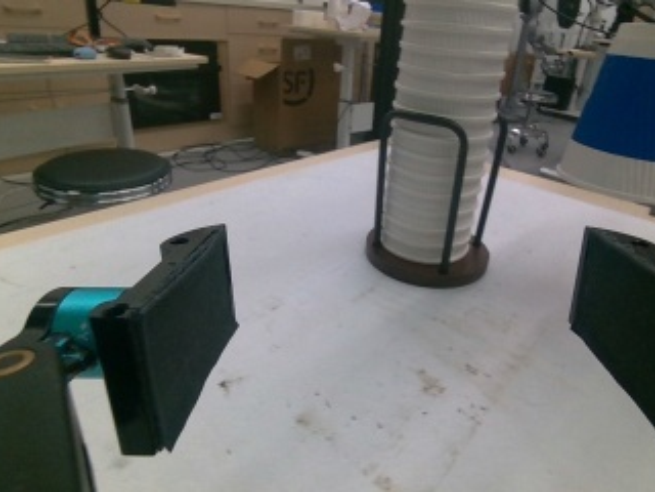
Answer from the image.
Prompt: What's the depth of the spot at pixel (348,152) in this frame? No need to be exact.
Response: That's 676 mm.

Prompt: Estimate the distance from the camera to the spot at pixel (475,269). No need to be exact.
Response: Somewhere near 353 mm.

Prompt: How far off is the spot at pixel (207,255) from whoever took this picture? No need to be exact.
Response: Around 90 mm.

